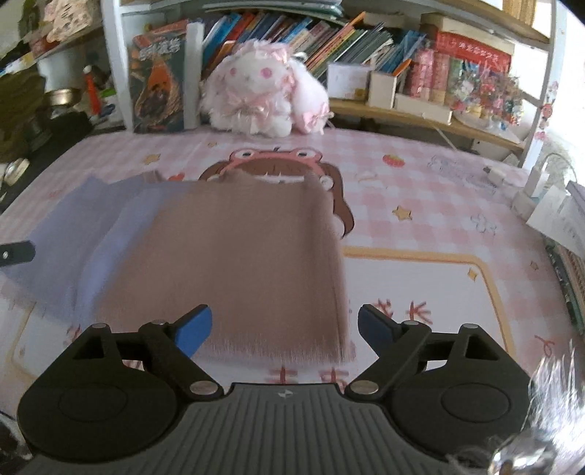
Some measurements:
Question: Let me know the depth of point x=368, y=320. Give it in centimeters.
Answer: Estimated at 11 centimeters.

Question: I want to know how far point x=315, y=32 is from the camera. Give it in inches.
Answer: 17 inches or so.

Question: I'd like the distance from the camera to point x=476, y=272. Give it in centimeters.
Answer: Approximately 24 centimeters.

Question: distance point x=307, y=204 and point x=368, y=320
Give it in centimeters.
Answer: 16 centimeters

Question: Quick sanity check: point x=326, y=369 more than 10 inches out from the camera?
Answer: no

